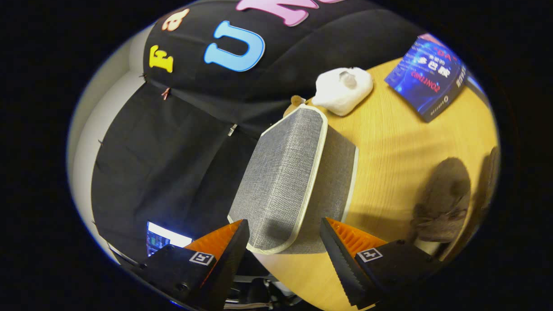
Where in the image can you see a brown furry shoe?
(442, 201)

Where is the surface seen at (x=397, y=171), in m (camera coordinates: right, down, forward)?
(0.221, 0.030, 0.205)

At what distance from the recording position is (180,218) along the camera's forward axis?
2.681 ft

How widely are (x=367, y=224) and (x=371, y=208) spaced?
3.5cm

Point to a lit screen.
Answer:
(161, 237)

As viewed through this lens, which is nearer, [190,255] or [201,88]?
[190,255]

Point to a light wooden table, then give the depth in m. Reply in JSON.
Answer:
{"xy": [399, 142], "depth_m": 0.222}

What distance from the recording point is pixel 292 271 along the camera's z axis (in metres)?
0.257

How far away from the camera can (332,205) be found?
23.0 centimetres

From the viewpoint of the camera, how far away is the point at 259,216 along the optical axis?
0.178 meters

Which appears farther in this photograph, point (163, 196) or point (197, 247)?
point (163, 196)

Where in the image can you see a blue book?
(426, 77)

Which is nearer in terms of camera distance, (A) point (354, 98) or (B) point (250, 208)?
(B) point (250, 208)

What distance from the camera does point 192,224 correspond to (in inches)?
33.09

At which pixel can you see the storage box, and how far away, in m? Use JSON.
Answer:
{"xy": [286, 174], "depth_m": 0.192}

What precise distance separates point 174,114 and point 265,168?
109.3 centimetres

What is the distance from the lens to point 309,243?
19.4cm

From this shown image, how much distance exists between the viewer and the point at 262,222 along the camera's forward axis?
0.168m

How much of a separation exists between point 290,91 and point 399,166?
26.62 inches

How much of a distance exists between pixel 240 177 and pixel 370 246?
100.1cm

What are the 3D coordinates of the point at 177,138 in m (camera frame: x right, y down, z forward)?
(-0.719, -0.153, 0.901)

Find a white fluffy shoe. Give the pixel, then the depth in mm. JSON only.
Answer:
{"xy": [342, 90], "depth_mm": 318}

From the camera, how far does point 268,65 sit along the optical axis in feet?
1.890
